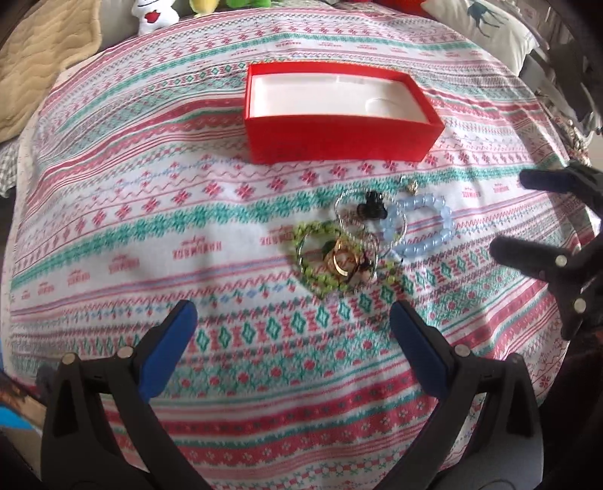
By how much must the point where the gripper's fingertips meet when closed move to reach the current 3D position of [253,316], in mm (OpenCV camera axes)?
(-27, 21, 25)

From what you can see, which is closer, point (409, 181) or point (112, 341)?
point (112, 341)

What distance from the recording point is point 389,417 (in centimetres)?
11.9

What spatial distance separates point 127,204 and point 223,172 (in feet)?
0.311

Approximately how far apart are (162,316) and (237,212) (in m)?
0.102

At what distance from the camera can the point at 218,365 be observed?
138mm

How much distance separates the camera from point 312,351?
143 mm

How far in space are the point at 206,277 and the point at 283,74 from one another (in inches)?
8.17

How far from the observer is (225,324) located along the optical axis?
152mm

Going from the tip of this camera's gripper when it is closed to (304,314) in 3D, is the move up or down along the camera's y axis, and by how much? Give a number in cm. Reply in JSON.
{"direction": "down", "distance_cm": 1.9}

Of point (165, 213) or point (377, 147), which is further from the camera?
point (377, 147)

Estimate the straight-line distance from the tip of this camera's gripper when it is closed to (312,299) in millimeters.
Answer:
37

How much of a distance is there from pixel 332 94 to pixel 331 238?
142 mm

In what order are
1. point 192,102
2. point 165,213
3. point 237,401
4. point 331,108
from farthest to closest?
point 192,102 → point 331,108 → point 165,213 → point 237,401

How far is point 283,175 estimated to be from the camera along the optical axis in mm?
203

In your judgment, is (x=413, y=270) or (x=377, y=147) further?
(x=377, y=147)

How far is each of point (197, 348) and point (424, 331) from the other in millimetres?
145

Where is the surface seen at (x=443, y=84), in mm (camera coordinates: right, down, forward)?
(268, -271, 278)

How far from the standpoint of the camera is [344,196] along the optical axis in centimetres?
19.3

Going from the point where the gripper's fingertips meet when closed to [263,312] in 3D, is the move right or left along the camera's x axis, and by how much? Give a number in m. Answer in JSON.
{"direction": "left", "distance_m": 0.020}

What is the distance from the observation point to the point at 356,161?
8.25 inches

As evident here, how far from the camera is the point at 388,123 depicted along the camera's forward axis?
0.533ft

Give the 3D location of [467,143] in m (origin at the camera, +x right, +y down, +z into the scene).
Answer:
(0.234, -0.125, 0.226)

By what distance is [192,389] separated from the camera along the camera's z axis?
0.127 m

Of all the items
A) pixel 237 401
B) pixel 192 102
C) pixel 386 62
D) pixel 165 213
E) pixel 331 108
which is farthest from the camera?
pixel 386 62

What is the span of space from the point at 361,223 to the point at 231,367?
148mm

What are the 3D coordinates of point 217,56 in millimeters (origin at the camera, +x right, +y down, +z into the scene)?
(-117, -283, 268)
